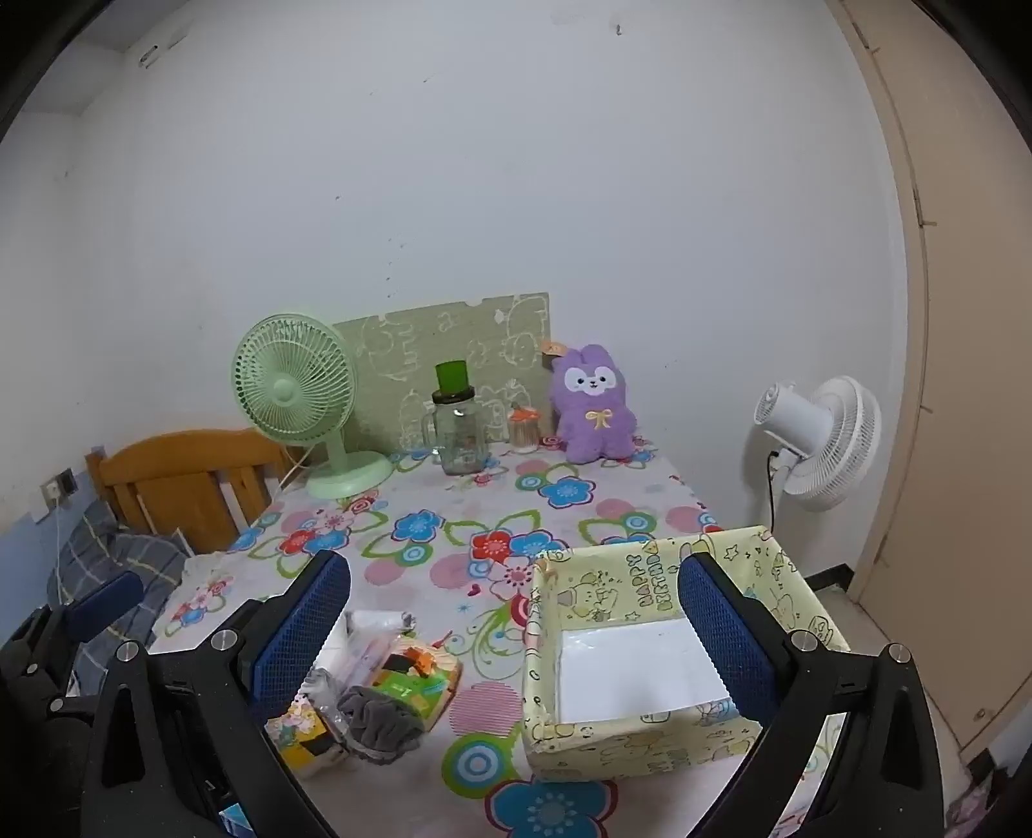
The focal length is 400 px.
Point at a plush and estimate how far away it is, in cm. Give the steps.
Location: (589, 388)
Endpoints: (556, 410), (625, 398)
Apparent size = √((625 - 556)² + (410 - 398)²) = 70 px
True size ≈ 12.2 cm
Distance = focal length × true size / apparent size = 400 × 12.2 / 70 = 69.7 cm
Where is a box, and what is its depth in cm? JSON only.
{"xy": [611, 586], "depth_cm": 29.4}
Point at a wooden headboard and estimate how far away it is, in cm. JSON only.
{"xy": [191, 493], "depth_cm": 79.8}
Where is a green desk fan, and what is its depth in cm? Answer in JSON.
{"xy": [291, 365], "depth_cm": 51.2}
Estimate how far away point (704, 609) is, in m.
0.090
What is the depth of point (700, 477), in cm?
84.6
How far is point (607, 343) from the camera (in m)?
0.741
